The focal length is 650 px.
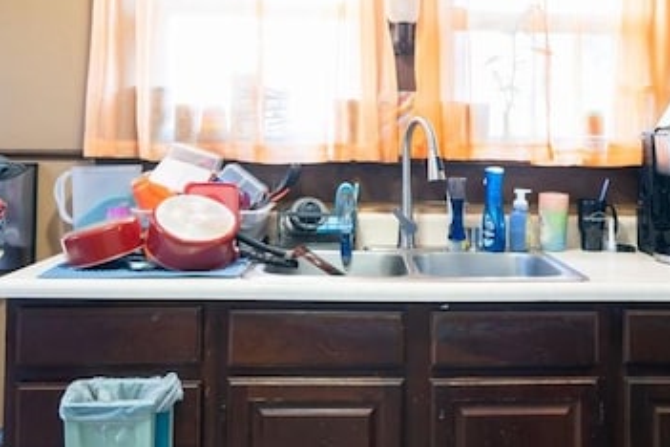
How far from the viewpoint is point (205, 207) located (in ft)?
5.34

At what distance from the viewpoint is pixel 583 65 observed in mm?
1941

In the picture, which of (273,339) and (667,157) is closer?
(273,339)

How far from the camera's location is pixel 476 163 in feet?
6.74

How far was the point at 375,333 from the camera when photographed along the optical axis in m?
1.43

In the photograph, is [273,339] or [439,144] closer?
[273,339]

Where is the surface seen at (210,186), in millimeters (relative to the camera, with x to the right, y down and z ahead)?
(-315, -97, 1735)

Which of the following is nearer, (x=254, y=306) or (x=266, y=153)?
(x=254, y=306)

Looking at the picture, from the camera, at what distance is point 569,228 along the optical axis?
2.03 m

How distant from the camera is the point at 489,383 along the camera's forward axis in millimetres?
1414

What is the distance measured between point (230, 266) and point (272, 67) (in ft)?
2.25

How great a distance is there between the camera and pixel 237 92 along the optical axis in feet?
6.52

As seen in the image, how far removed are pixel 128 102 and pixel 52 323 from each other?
2.68 ft

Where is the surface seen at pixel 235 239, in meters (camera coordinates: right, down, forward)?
(-0.24, 0.04, 1.63)

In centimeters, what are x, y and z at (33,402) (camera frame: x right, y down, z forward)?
(-62, 37, 145)

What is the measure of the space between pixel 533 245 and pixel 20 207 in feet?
5.07

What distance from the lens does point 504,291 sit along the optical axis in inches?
55.1

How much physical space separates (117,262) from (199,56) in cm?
72

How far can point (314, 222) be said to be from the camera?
1.95 m

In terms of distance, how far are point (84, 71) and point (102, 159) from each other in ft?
0.93

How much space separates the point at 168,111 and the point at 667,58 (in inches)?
60.3
